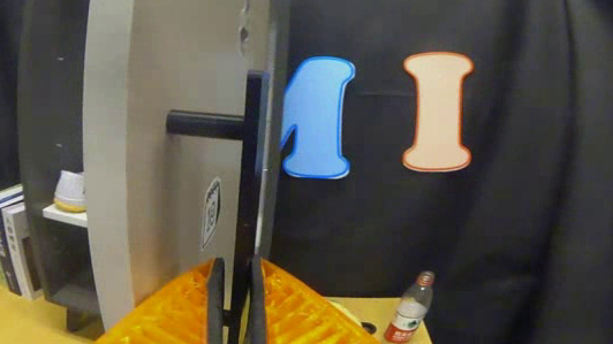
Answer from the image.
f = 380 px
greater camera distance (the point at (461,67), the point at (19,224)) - the point at (461,67)
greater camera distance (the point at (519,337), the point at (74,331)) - the point at (519,337)
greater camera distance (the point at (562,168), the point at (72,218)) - the point at (562,168)
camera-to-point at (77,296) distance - 544 mm
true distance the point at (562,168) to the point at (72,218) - 972 mm
